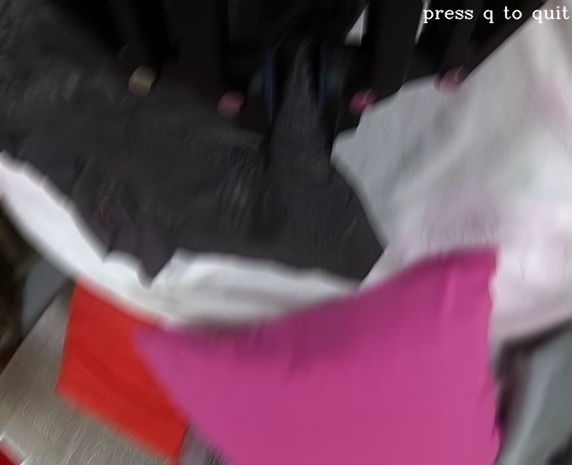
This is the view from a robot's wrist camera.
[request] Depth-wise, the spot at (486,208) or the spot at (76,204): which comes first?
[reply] The spot at (486,208)
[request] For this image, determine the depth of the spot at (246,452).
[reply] Around 261 millimetres
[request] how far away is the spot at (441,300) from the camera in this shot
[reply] Around 200 millimetres
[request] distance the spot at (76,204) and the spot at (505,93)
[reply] Around 417 millimetres
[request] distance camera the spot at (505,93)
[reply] Around 122 millimetres
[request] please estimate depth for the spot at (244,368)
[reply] Around 237 millimetres
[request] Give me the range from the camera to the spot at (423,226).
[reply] Around 203 millimetres
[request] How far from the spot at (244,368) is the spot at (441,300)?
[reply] Around 176 millimetres
